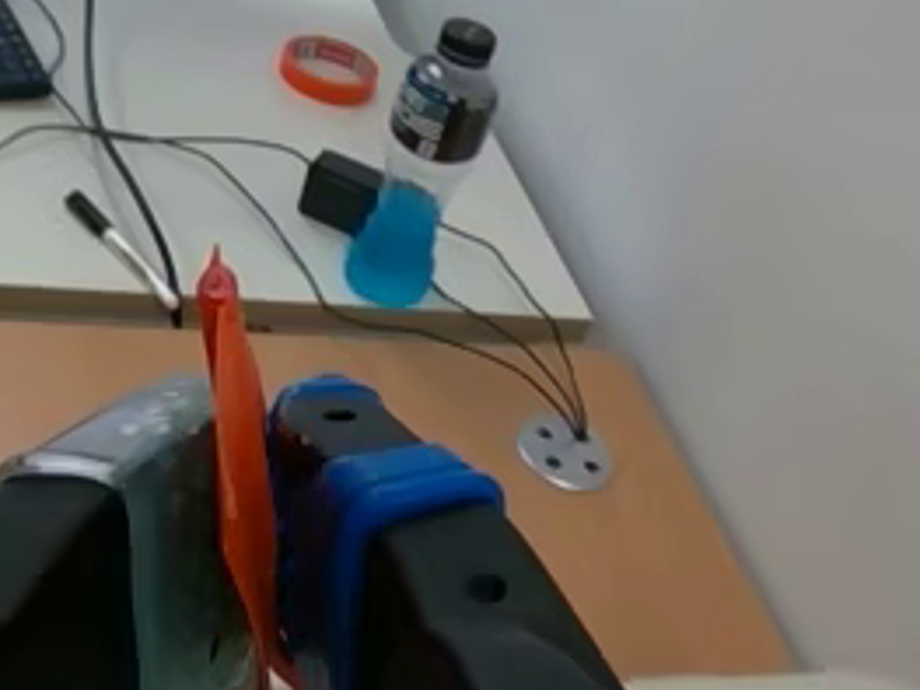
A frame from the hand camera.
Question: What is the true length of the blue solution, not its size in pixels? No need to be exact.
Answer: 9 centimetres

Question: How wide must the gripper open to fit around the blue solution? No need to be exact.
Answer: 6 centimetres

